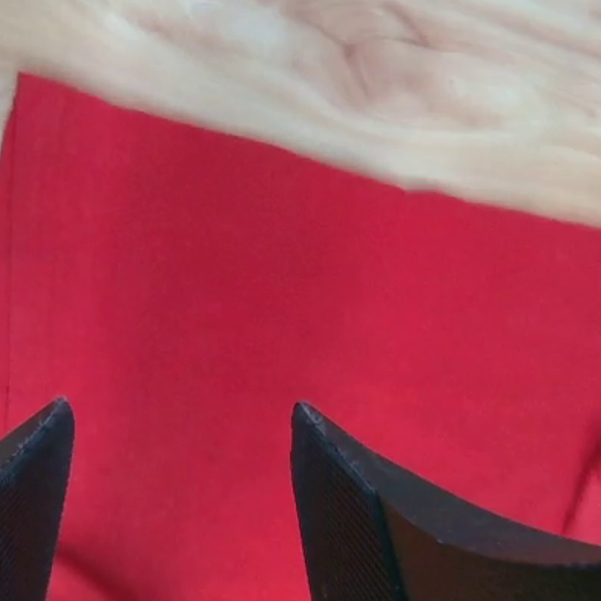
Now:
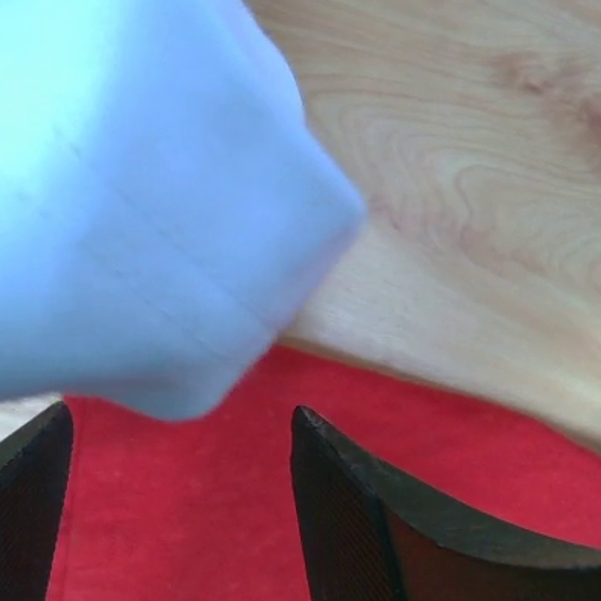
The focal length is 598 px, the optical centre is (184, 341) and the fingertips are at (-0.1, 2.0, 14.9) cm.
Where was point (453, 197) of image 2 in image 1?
[193, 19]
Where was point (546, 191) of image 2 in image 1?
[239, 13]
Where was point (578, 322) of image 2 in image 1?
[278, 84]
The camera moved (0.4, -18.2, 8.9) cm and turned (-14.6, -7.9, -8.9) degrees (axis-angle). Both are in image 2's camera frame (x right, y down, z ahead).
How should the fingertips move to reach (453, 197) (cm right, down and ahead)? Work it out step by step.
Match in image 1: (193, 19)
Lens distortion: small
Without the rotation = (193, 19) rotated by (14.6, 7.9, 8.9) degrees = (362, -210)
Shift in y = -210 − 197 = -407 px
Pixels from centre = -210 − 341 = -551 px
Depth = (focal length × move down − pixels from centre × move ahead) / shift = (598 × (-18.2) − (-551) × 8.9) / (-407) = (-10883.6 − (-4903.9)) / (-407) = -5979.7 / (-407) = 14.7 cm
Right of the camera = (x − centre x) × depth / focal length = (453 − 184) × 14.7 / 598 = 6.6 cm
Down from the camera = (y − centre y) × depth / focal length = (197 − 341) × 14.7 / 598 = -3.5 cm
Offset = (right, down, depth) − fingertips = (6.6, -3.5, 14.7) − (-0.1, 2.0, 14.9) = (6.7, -5.5, -0.2) cm
Between the fingers? no
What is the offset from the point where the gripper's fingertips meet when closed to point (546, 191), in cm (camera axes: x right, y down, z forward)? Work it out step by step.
Match in image 1: (239, 13)
Lens distortion: small
Without the rotation = (239, 13) rotated by (14.6, 7.9, 8.9) degrees = (421, -215)
Shift in y = -215 − 191 = -406 px
Pixels from centre = -215 − 341 = -556 px
Depth = (focal length × move down − pixels from centre × move ahead) / shift = (598 × (-18.2) − (-556) × 8.9) / (-406) = (-10883.6 − (-4948.4)) / (-406) = -5935.2 / (-406) = 14.6 cm
Right of the camera = (x − centre x) × depth / focal length = (546 − 184) × 14.6 / 598 = 8.8 cm
Down from the camera = (y − centre y) × depth / focal length = (191 − 341) × 14.6 / 598 = -3.7 cm
Offset = (right, down, depth) − fingertips = (8.8, -3.7, 14.6) − (-0.1, 2.0, 14.9) = (8.9, -5.7, -0.3) cm
Between the fingers? no
